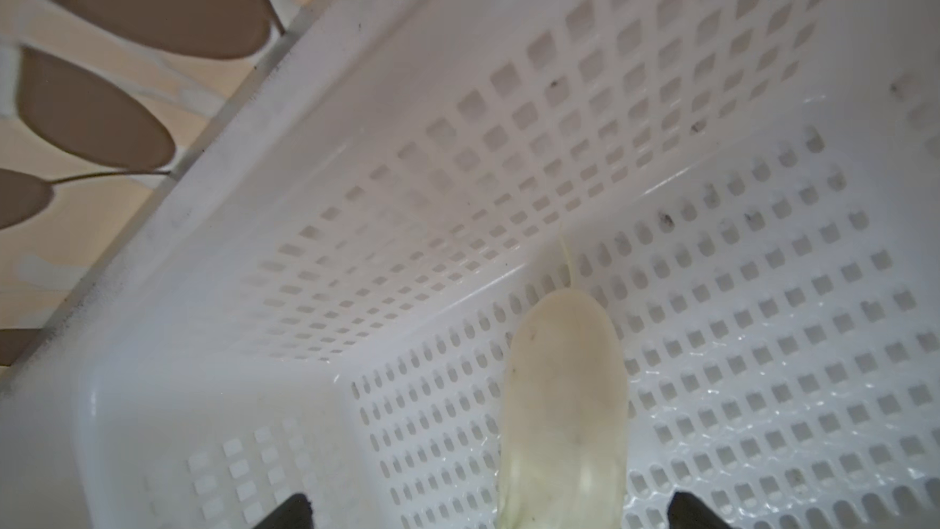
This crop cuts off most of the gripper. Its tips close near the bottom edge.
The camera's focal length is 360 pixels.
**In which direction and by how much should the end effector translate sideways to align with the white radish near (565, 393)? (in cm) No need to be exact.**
Close to 3 cm right.

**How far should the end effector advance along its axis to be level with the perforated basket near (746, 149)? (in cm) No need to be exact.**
Roughly 9 cm ahead of the tips.

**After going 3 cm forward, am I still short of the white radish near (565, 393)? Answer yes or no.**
yes

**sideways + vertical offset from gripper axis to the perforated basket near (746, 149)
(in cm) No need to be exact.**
You'd move 10 cm right and 8 cm up.

